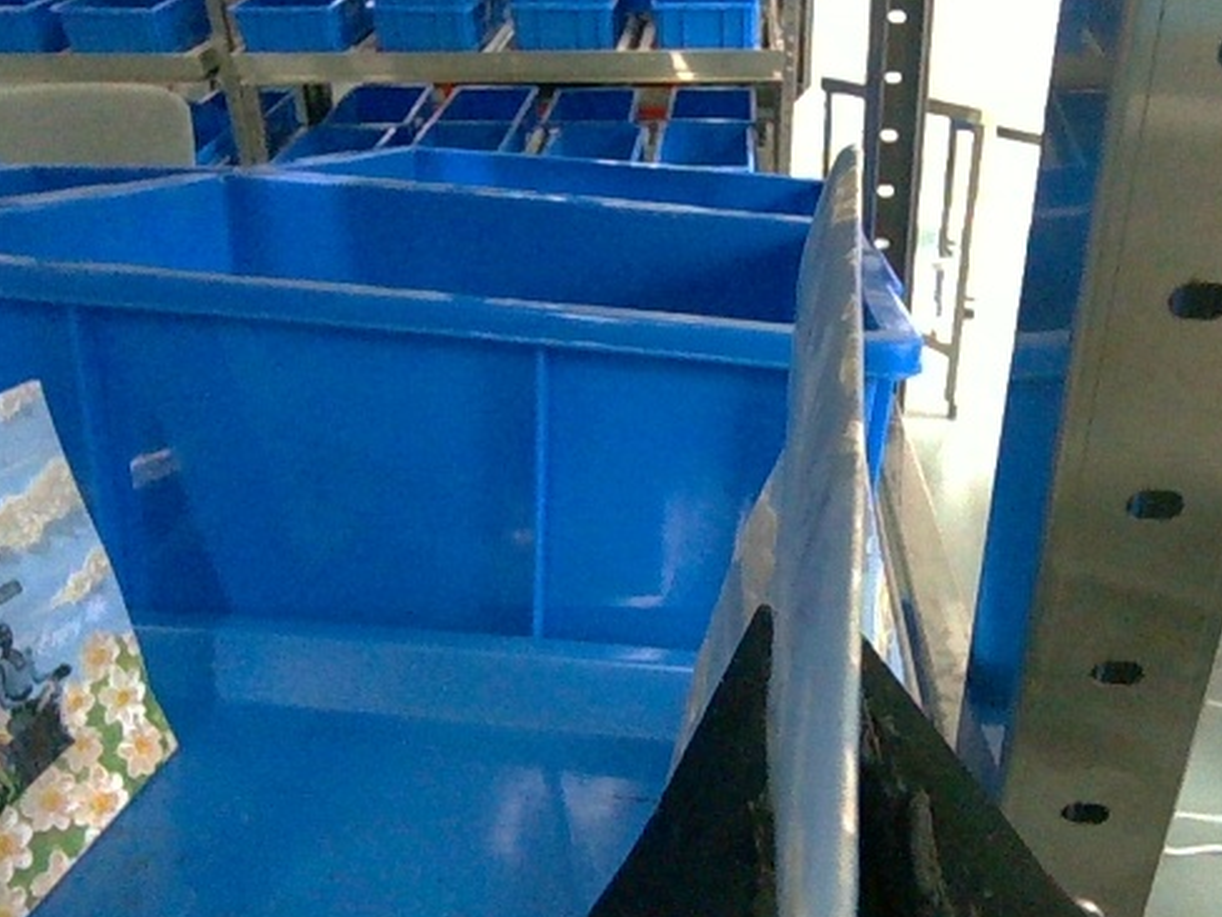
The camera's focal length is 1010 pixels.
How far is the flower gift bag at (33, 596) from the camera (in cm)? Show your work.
Actual span ≈ 17.3 cm
Endpoints: (33, 384), (33, 905)
Span in the image = 905 - 384 = 521 px
Depth = focal length * actual span / span in the image = 1010 * 17.3 / 521 = 33.5 cm
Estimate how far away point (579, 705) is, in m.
0.42
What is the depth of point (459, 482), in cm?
41.5
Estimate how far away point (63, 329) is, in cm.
40.3
